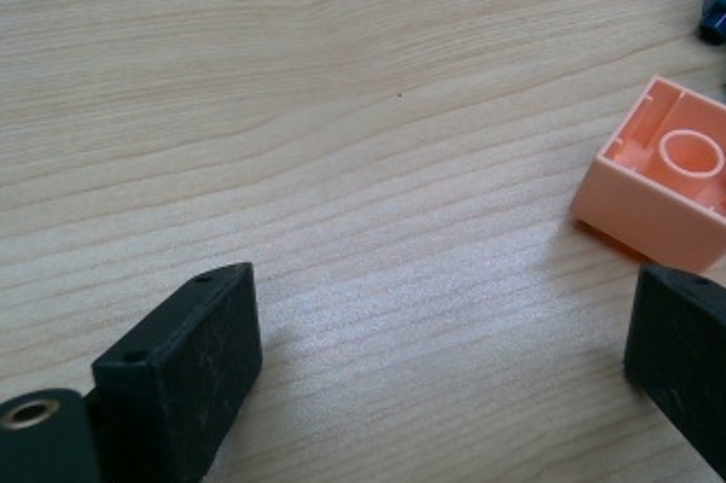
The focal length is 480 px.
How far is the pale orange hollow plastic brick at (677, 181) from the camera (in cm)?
10.3
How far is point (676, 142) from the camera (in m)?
0.104
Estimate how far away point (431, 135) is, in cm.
13.3
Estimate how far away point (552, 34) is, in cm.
15.4
